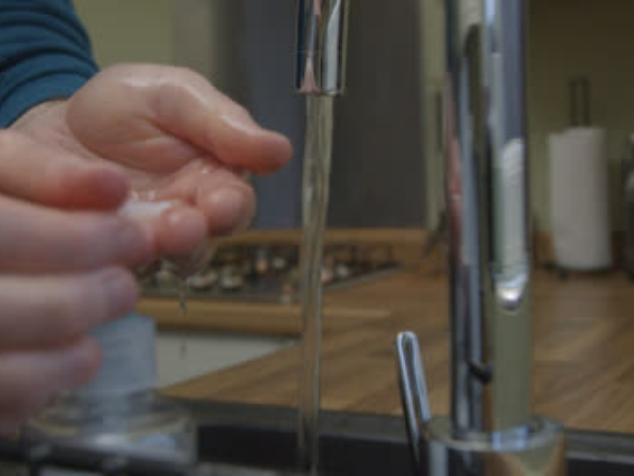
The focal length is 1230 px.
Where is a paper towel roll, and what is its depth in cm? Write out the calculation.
Location: (580, 199)
Endpoints: (575, 128), (584, 269)
Apparent size = sqrt((584 - 575)^2 + (269 - 128)^2) = 141 px
Actual size ≈ 24.0 cm
Distance = focal length * actual size / apparent size = 1230 * 24.0 / 141 = 209.4 cm
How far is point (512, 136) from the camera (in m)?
0.617
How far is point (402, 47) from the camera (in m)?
2.383
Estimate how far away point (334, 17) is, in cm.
73.4
